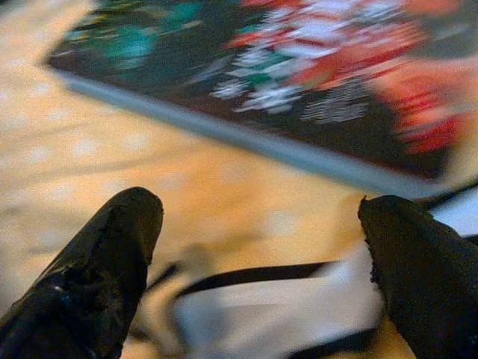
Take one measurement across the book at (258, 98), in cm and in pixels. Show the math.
Real size: about 16.4 cm
Edges: (103, 98), (466, 98)
Size in pixels = 466 - 103 = 363 px
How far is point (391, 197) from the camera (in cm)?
9.1
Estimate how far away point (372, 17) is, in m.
0.13
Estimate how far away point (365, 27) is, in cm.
12.6
